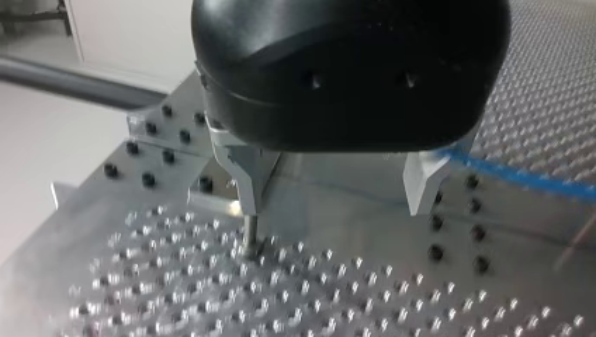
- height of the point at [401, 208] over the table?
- roughly 0.0 cm
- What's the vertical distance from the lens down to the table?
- roughly 22.2 cm
